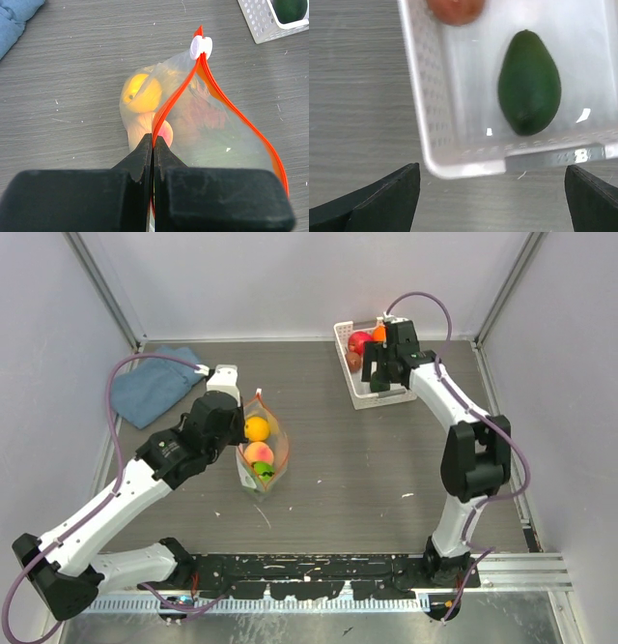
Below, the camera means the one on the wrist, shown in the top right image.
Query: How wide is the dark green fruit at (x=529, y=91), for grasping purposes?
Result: Around 5.7 cm, I'd say.
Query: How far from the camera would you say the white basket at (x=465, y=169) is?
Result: Roughly 21.5 cm.
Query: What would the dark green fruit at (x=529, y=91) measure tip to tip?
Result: Estimated 8.8 cm.
